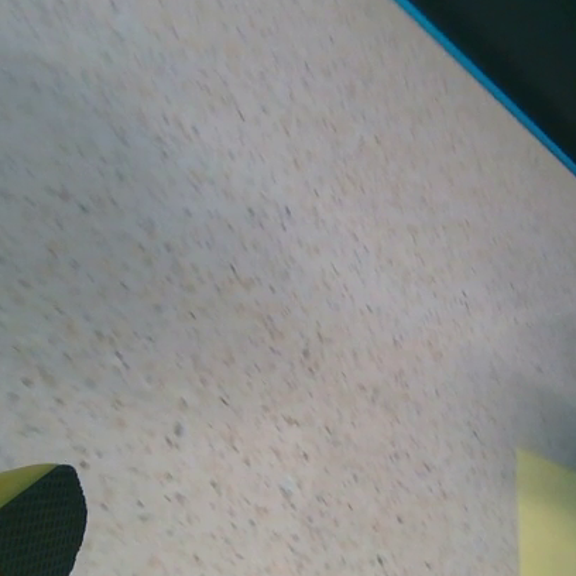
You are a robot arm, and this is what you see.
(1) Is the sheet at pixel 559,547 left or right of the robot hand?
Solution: right
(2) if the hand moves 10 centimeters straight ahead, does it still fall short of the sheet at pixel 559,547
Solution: Yes
